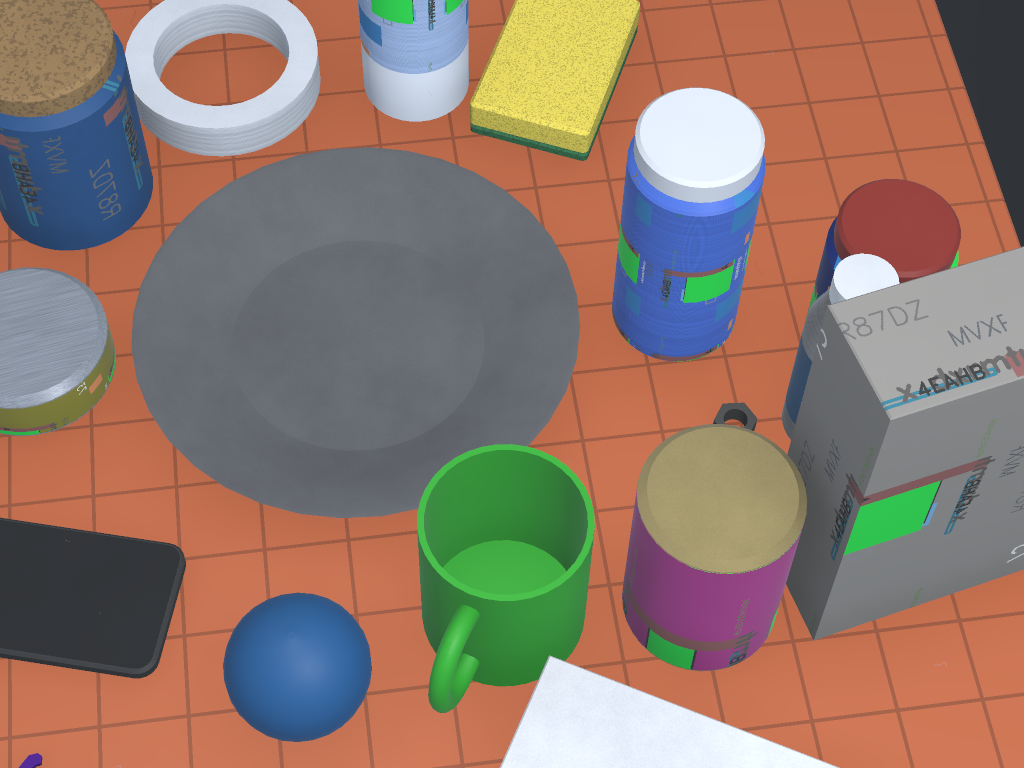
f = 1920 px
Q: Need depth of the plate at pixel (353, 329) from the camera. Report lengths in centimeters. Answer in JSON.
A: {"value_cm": 100.1}
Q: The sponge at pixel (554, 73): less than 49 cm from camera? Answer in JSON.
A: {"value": false}
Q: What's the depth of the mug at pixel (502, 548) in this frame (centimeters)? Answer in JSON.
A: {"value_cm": 93.4}
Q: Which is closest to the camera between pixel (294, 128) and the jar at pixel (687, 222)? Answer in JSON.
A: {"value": "jar at pixel (687, 222)"}
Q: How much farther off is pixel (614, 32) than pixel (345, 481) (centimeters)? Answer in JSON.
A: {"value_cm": 14.5}
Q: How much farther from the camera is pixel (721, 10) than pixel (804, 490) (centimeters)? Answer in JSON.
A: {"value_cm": 29.6}
